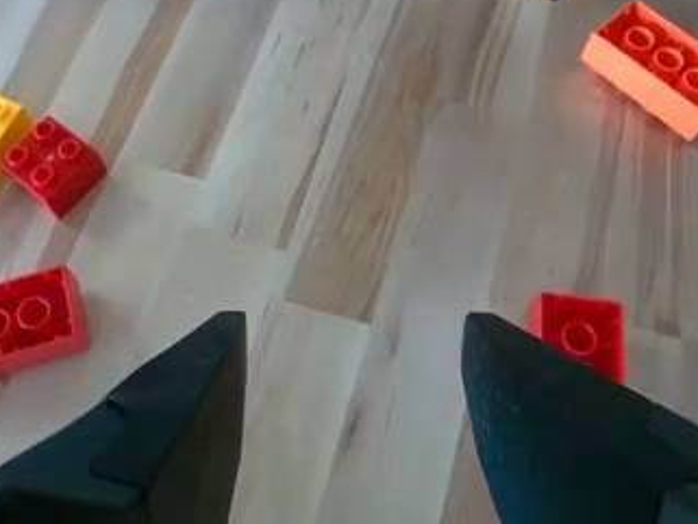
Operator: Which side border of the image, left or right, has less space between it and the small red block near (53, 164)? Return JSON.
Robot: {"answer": "left"}
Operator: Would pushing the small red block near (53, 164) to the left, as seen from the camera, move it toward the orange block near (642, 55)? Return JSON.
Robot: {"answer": "no"}
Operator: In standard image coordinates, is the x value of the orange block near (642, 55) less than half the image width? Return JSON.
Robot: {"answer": "no"}
